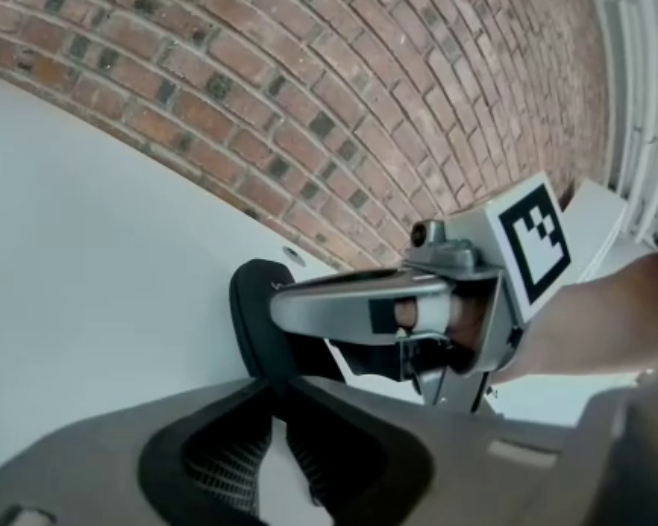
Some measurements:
Operator: What depth does the camera see point x=305, y=332 at? [inches] Reply in plain English.
Robot: 5.2in from the camera.
Operator: Give the 3D distance separating point x=112, y=394 and point x=235, y=246. [inches] Reply in plain English.
Robot: It comes to 10.1in.
Operator: Is it the case that point x=235, y=246 lies farther from the camera than point x=364, y=96? Answer yes or no.
Robot: No
Operator: Camera distance of point x=313, y=122? [inches] Reply in plain English.
Robot: It's roughly 15.8in from the lens.
Operator: I need the actual distance from point x=313, y=122 to point x=305, y=332, not the on-screen one. [inches] Reply in plain English.
Robot: roughly 16.2in
Operator: Is point x=112, y=394 or is point x=303, y=211 the farther one from the camera? Reply in plain English.
Robot: It's point x=303, y=211.
